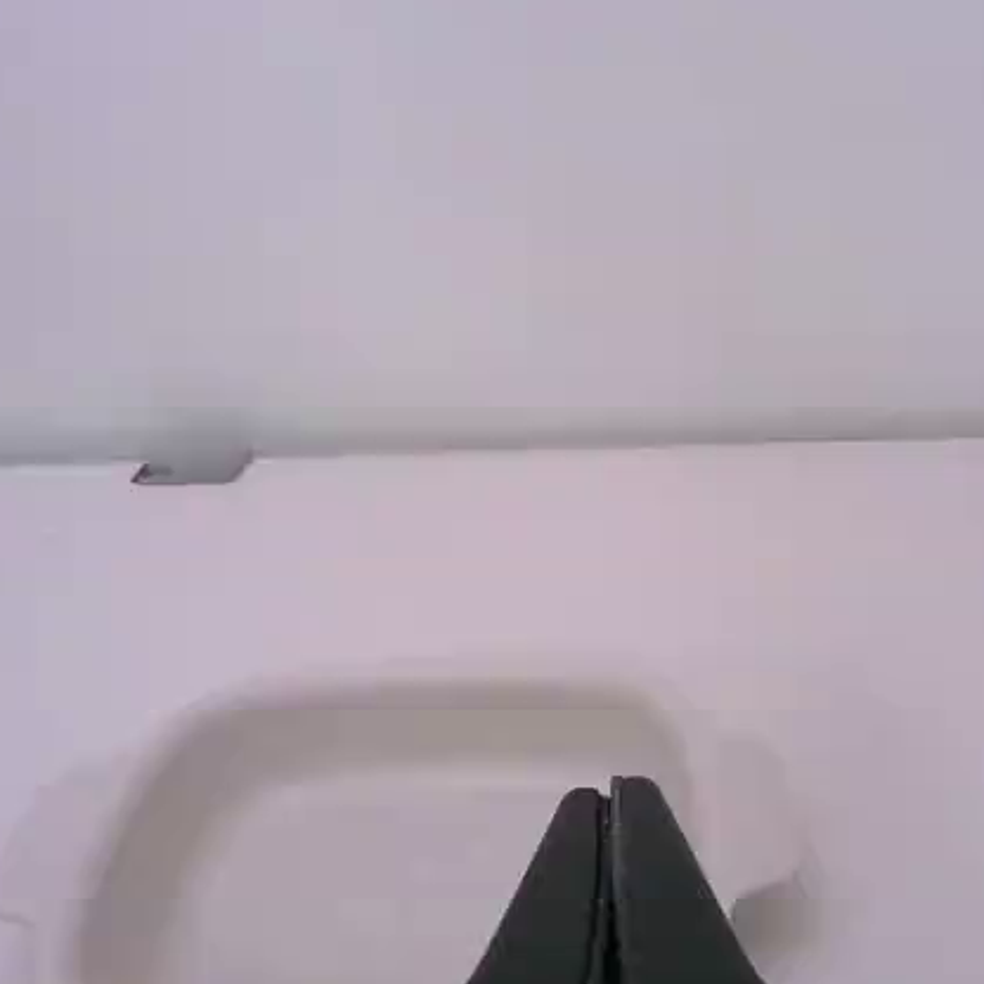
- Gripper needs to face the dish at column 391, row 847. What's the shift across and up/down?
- Just 0.076m to the left and 0.179m down.
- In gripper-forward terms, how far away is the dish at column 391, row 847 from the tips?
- 0.166m more.
